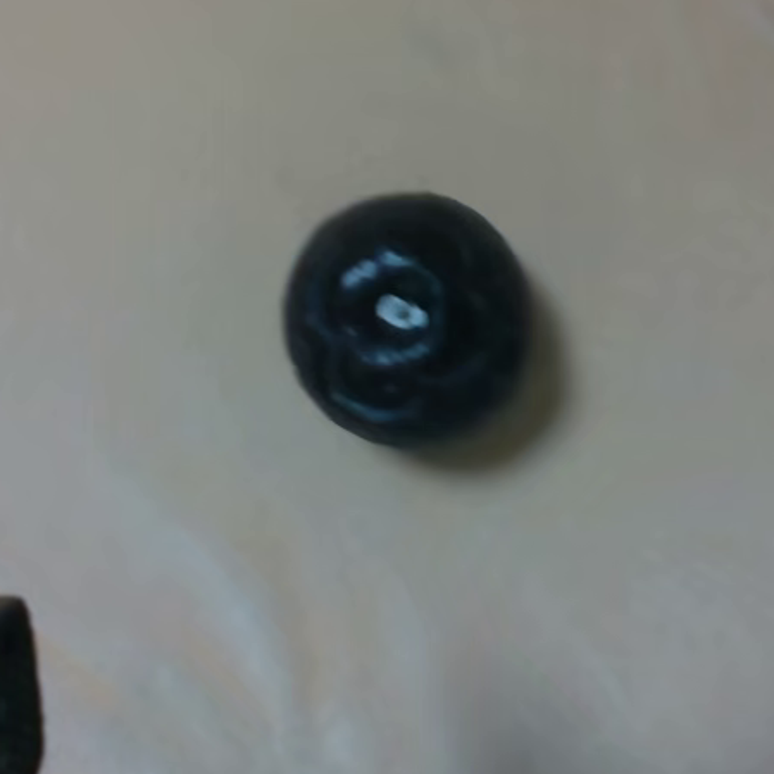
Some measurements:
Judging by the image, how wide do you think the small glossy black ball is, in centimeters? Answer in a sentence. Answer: I'd say 5.5 centimetres.
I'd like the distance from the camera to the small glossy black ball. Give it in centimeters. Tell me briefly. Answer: Roughly 22.3 centimetres from the viewpoint.
